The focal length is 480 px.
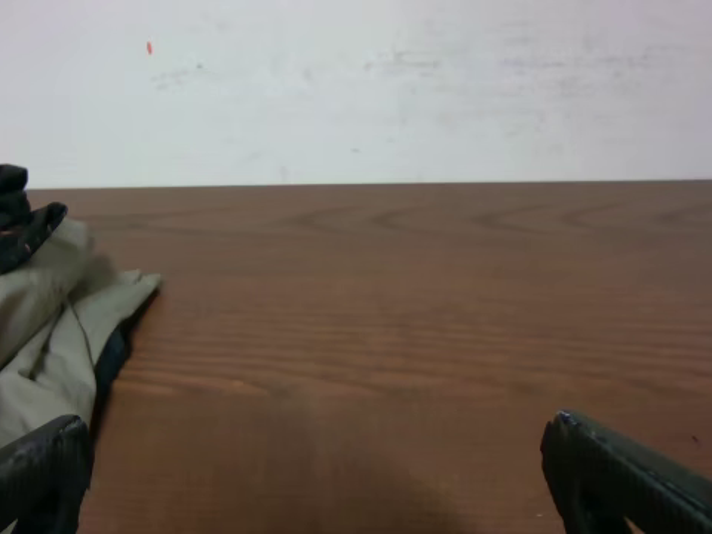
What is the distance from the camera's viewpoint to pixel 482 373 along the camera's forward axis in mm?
343

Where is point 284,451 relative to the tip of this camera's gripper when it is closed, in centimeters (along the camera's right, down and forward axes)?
(-3.5, 7.6, 18.8)

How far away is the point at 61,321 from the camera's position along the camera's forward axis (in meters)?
0.302

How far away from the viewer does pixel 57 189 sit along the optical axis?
592 millimetres

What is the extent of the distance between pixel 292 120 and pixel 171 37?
0.521 ft

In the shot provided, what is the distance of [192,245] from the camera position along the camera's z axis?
0.479 meters

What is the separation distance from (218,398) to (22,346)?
0.121 metres

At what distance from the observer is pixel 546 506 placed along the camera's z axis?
0.859ft

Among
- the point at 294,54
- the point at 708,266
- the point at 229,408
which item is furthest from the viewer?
the point at 294,54

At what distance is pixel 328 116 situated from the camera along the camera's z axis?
563 millimetres

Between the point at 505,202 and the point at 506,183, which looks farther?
the point at 506,183

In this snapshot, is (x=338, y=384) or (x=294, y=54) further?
(x=294, y=54)

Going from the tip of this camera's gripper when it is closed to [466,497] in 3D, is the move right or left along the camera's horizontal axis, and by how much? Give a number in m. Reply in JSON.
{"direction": "right", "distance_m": 0.068}

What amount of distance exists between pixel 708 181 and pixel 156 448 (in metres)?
0.688

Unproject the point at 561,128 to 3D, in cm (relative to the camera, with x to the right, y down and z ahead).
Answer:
(23.9, -16.2, 58.2)

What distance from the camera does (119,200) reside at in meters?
0.566

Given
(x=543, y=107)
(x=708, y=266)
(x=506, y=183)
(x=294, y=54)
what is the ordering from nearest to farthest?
1. (x=708, y=266)
2. (x=294, y=54)
3. (x=543, y=107)
4. (x=506, y=183)

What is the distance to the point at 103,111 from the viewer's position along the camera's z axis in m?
0.550

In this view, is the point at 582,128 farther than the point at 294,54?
Yes

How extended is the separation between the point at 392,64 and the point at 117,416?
44.2 centimetres

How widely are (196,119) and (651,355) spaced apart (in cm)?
50.7

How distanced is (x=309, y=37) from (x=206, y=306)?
0.314 m

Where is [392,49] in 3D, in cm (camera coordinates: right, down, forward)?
(3.8, -23.6, 52.7)

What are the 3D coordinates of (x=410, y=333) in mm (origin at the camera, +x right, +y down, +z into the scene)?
(41, 51, 375)

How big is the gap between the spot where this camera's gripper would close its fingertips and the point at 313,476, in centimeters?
19.5

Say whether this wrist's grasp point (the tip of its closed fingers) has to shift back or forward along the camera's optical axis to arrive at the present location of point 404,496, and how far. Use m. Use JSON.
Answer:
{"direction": "forward", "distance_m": 0.169}

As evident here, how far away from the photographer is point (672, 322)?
0.394m
